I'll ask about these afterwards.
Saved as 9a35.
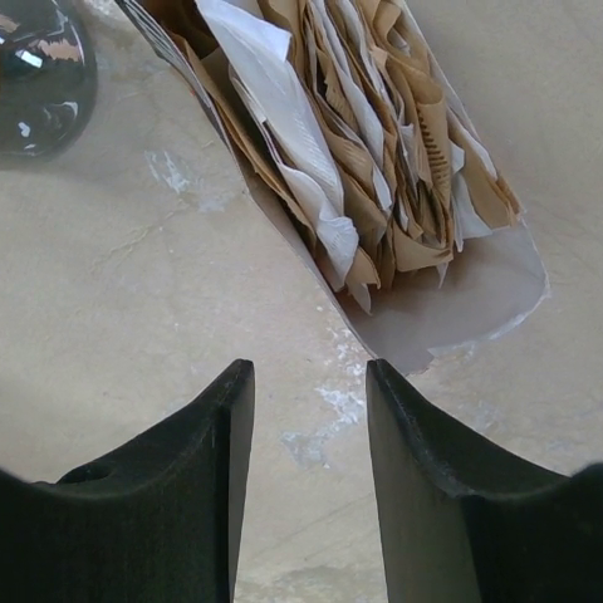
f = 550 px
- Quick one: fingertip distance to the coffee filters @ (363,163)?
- 5.6 centimetres.
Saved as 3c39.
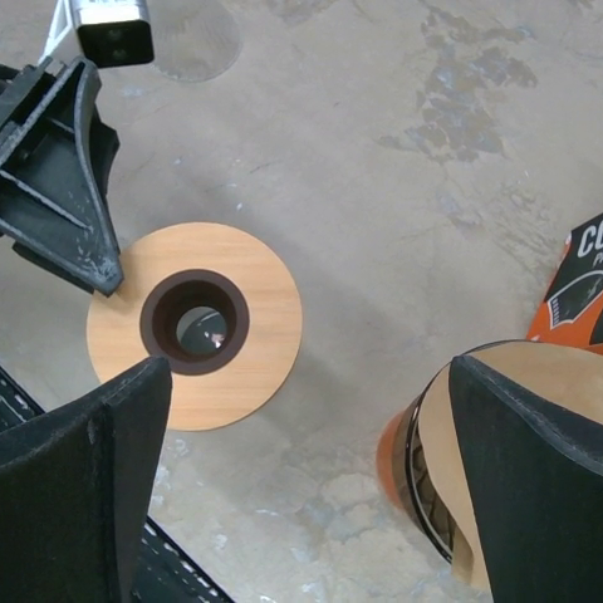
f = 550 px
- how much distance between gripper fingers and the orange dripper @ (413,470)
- 10.3 centimetres.
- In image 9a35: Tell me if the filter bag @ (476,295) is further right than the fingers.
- Yes.
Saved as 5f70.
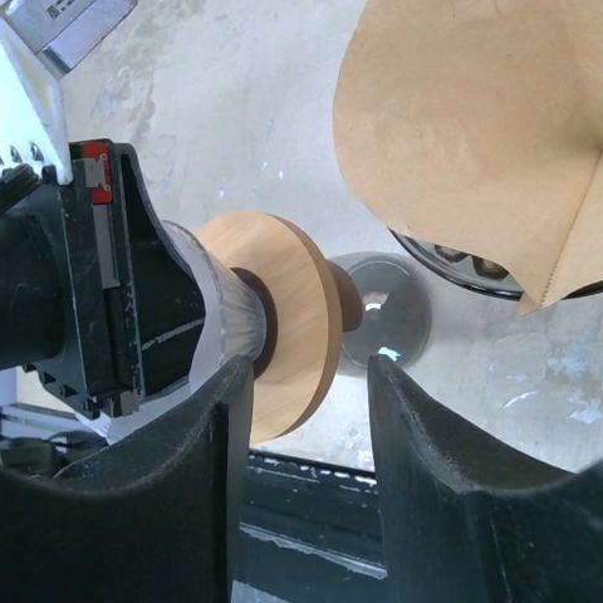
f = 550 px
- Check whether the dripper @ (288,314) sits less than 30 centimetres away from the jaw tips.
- Yes.
